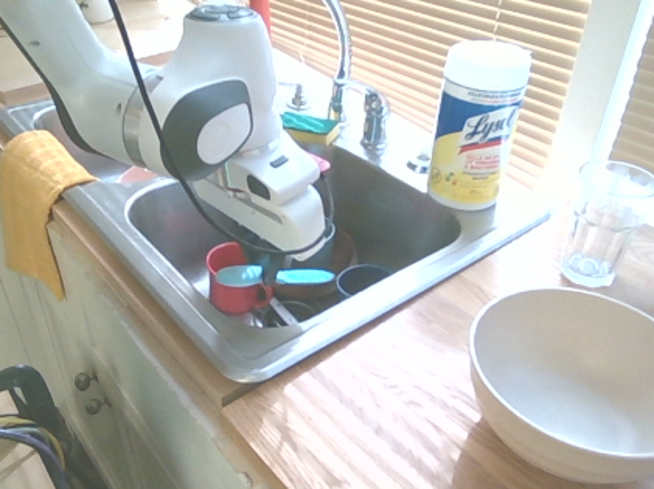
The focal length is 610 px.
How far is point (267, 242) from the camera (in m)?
0.714
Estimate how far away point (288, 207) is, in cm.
62.3
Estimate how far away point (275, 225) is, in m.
0.663
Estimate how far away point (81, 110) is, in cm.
56.2
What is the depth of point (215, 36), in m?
0.540
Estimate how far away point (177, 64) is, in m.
0.535
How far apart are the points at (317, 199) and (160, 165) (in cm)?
18.0
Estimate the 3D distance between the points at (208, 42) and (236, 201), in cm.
20.8
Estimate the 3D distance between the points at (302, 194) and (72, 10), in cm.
27.4
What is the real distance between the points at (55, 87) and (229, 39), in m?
0.164
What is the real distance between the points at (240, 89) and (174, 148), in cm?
8.4
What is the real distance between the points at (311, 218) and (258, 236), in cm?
10.4
